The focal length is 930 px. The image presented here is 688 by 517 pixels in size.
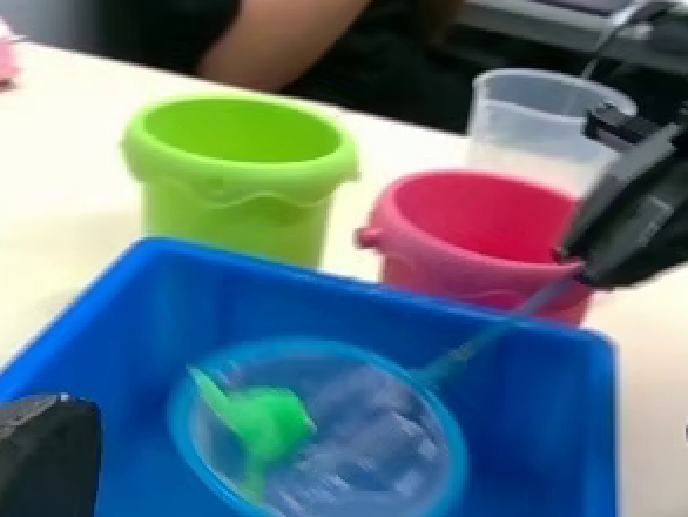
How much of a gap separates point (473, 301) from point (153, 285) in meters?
0.121

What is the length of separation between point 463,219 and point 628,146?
11.6 cm

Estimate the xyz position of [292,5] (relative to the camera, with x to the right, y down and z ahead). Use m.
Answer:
(-0.053, -0.253, 0.978)

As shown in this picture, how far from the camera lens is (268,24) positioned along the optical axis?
3.222 feet

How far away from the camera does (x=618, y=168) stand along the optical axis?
304mm

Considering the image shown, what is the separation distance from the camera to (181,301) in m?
0.362

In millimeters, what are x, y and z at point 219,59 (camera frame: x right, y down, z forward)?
(-131, -205, 1005)

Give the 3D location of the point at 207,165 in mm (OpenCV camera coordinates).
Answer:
(-60, -40, 416)

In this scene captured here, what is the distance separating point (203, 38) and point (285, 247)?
61.0cm

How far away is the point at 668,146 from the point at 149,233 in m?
0.262

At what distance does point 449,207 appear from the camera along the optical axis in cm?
43.1

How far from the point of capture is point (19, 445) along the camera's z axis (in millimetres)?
74

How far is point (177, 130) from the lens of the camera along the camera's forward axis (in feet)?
1.616

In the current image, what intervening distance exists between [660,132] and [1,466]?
28.1 cm

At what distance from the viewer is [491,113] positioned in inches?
22.65

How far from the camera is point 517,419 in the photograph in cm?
31.3

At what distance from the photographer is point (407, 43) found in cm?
117.9
